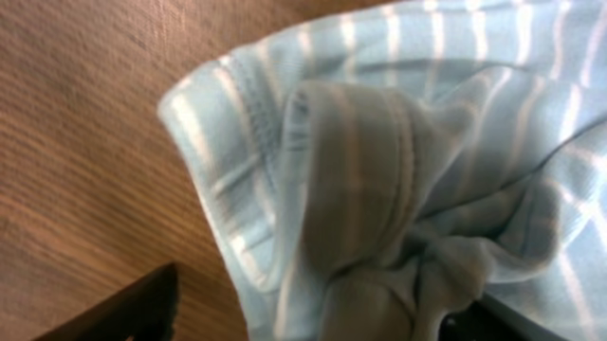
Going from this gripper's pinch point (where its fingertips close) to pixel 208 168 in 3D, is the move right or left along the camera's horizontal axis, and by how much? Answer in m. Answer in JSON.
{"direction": "left", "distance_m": 0.025}

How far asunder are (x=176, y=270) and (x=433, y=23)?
0.102 metres

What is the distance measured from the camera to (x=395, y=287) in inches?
3.22

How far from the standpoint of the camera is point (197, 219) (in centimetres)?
9.2

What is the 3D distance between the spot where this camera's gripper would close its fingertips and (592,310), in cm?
9.5

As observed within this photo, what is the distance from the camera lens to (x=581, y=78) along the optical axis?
82mm

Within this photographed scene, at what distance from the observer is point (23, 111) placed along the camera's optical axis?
0.081m

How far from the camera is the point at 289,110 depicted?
0.258ft

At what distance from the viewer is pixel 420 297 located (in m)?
0.084

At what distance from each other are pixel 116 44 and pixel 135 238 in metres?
0.055

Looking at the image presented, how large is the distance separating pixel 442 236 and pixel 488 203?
17 millimetres

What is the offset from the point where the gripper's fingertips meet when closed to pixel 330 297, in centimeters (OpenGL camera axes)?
(0.8, 0.0, 1.4)

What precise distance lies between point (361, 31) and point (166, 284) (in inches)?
3.43

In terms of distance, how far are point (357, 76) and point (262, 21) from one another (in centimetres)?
2.8

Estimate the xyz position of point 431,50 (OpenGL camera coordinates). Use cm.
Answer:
(3.3, 3.1, -7.9)

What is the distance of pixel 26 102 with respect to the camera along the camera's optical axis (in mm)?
80

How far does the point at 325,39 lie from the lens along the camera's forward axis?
0.076 m

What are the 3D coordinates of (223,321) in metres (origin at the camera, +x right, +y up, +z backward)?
(-0.028, -0.051, -0.104)

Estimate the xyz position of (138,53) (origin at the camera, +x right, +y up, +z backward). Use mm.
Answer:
(-42, 30, -78)

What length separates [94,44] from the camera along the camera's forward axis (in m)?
0.077
